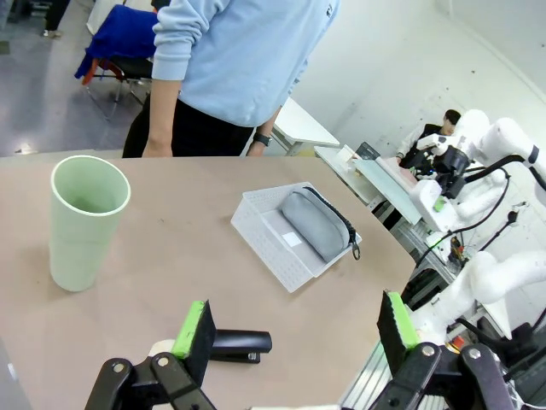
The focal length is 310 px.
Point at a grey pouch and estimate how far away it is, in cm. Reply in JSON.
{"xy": [319, 222], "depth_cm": 72.3}
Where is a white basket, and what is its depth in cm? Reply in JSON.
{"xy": [258, 219], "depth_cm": 58.0}
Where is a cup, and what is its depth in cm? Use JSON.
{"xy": [90, 188], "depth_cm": 31.6}
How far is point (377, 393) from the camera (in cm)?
69.2
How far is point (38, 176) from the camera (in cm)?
40.6
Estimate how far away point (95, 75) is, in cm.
211.8
